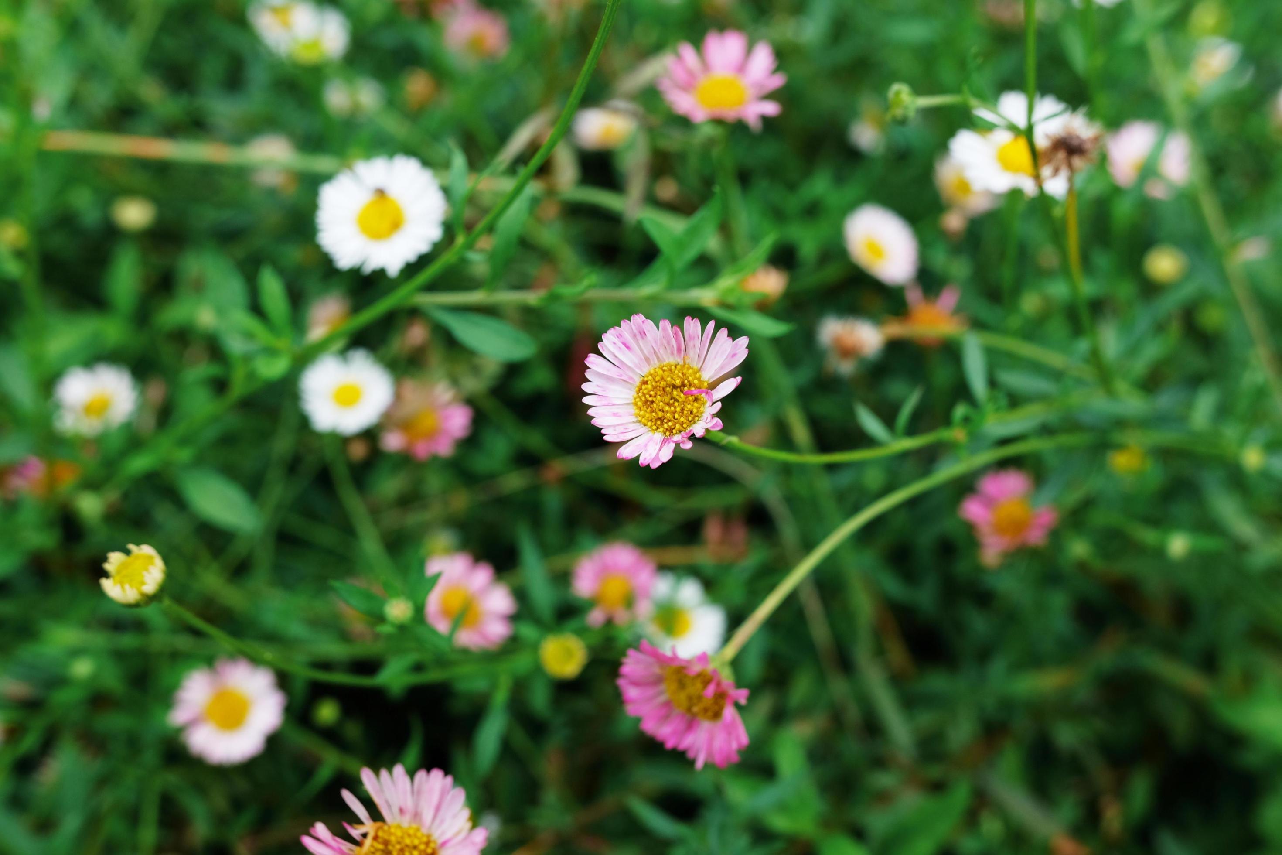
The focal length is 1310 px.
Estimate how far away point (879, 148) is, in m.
0.266
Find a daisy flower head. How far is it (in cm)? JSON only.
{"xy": [660, 385], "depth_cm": 15.4}
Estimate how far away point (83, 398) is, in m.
0.259
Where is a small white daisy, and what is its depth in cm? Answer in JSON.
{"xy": [380, 214], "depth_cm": 19.3}
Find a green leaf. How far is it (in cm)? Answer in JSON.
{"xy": [486, 335], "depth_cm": 18.0}
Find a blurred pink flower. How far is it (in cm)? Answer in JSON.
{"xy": [683, 704], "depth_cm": 16.9}
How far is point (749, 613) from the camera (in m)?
0.235
